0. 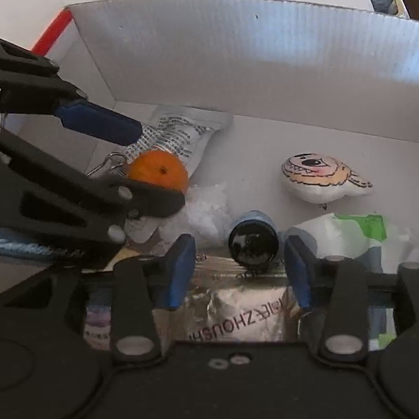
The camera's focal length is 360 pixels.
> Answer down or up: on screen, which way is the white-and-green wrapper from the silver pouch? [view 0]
Up.
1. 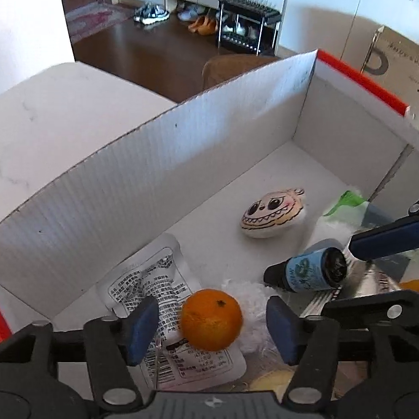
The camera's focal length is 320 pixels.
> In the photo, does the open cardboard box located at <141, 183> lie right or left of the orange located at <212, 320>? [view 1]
Left.
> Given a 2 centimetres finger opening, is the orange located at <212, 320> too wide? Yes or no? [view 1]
Yes.
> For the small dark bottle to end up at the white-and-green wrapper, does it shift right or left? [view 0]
Right.
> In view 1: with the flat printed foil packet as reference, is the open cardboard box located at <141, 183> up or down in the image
Up.
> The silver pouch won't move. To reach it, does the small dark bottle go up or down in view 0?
Down.
